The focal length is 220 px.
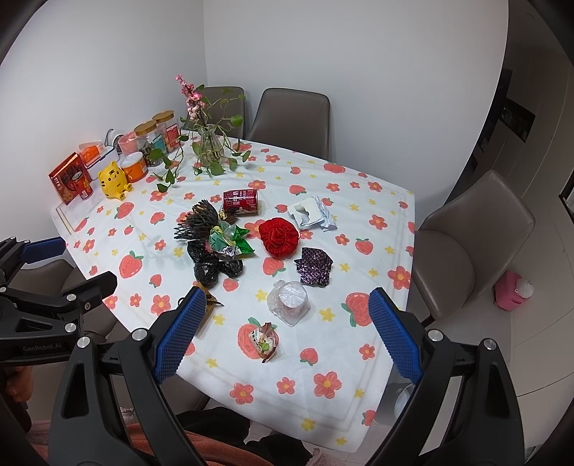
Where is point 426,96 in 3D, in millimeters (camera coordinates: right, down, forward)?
(703, -674, 787)

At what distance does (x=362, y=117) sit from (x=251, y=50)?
767mm

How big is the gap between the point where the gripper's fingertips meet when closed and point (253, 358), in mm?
310

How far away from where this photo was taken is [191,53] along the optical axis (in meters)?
0.961

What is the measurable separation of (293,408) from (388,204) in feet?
2.004

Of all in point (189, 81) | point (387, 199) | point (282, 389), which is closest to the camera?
point (282, 389)

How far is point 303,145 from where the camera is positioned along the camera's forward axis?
114.7 cm

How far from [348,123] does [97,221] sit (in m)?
1.279

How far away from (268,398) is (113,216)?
696mm

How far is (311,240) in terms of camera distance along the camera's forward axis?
0.541 meters

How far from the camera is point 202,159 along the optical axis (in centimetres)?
69.9

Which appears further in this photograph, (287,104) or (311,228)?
(287,104)

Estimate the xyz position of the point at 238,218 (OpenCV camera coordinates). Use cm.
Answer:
(-12.7, -3.2, 57.8)

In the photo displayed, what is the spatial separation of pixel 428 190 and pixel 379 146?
1.382 ft

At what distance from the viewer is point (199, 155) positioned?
2.255ft

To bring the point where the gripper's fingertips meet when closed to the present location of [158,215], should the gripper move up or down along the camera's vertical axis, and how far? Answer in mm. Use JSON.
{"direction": "up", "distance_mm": 82}

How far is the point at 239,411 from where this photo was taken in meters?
0.285

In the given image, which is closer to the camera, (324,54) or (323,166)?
(323,166)

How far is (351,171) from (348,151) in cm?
56.7

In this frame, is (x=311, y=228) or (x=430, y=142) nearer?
(x=311, y=228)

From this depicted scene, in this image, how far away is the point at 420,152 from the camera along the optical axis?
1015mm

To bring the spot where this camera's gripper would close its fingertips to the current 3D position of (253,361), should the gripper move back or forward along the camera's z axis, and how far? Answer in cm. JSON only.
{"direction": "forward", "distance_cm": 22.4}

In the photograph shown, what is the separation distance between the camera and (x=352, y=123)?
42.79 inches

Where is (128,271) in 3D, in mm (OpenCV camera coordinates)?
(-403, 105, 451)

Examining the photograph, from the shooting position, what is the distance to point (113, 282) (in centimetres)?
11.9

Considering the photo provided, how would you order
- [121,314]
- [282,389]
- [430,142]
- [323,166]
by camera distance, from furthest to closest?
[430,142]
[323,166]
[121,314]
[282,389]

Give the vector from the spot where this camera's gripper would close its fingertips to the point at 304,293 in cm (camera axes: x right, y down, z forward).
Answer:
(3.2, 7.6, 25.2)
